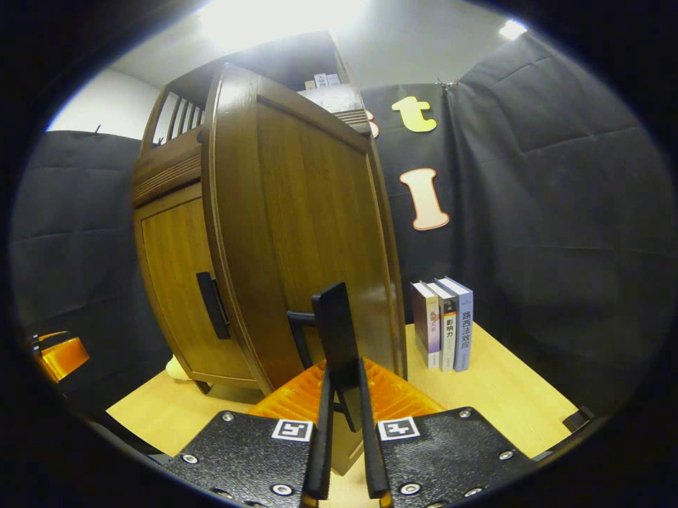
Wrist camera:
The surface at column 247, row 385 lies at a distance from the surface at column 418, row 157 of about 116.9cm.
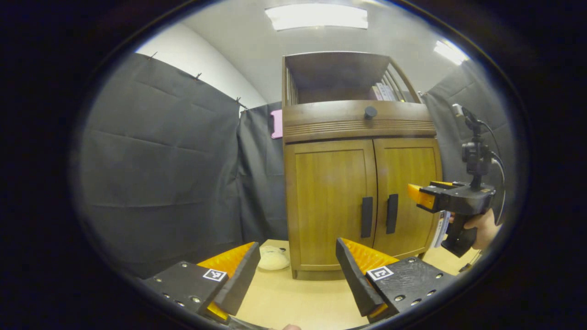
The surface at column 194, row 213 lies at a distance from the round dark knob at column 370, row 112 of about 45.6cm.
